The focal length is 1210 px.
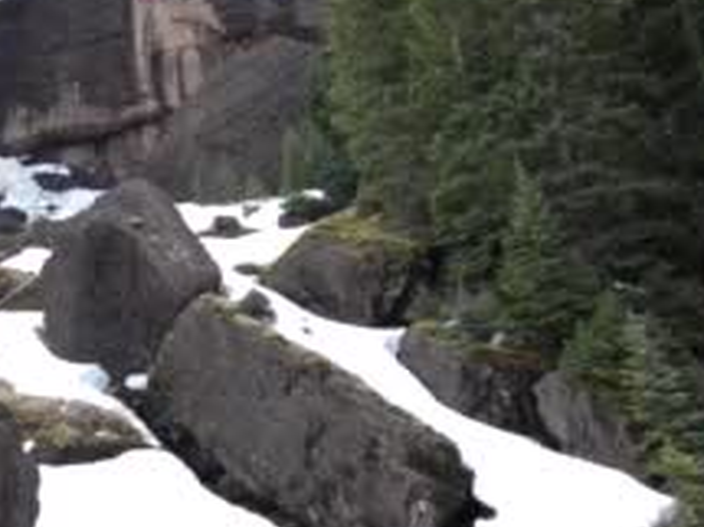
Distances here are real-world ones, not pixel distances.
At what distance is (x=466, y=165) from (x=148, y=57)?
33050 millimetres

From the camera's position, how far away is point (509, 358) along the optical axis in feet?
74.0

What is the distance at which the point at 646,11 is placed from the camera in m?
27.9

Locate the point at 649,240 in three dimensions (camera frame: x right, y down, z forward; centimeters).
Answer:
(638, -48, 2758)

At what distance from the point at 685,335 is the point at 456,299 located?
4565 mm

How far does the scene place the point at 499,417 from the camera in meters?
22.0

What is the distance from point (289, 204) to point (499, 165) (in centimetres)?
1275

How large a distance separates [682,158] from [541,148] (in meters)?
3.38

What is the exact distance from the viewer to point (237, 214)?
126 feet

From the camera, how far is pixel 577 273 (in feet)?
75.6

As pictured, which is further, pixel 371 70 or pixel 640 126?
pixel 371 70

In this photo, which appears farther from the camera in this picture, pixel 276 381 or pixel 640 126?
pixel 640 126

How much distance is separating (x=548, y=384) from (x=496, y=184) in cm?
605

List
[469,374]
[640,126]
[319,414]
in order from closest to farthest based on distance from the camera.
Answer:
1. [319,414]
2. [469,374]
3. [640,126]

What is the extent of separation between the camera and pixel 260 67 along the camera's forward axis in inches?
2096

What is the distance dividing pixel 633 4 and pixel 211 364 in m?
13.3

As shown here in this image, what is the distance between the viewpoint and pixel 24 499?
10965 millimetres

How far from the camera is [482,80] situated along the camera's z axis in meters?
28.7

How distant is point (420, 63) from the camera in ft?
101

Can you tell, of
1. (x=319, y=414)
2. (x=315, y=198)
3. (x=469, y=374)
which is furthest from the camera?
(x=315, y=198)

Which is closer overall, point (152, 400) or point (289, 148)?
point (152, 400)

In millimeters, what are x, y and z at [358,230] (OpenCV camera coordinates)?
(111, -773, 29155)

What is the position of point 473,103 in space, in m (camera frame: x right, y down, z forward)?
(2.60, -3.53, 27.48)
